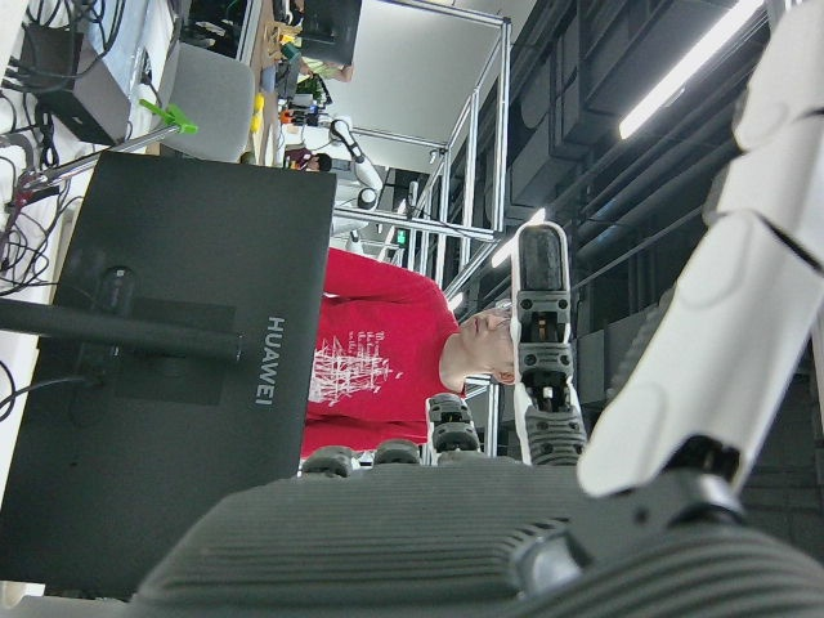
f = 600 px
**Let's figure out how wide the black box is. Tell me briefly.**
The black box is roughly 10.2 cm across.

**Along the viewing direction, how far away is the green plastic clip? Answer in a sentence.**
The estimated depth of the green plastic clip from the camera is 126.3 cm.

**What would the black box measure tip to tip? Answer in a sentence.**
Judging from the image, the black box is about 22.2 cm long.

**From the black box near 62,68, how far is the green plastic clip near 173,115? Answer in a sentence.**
Going straight from the black box near 62,68 to the green plastic clip near 173,115 covers 51.5 cm.

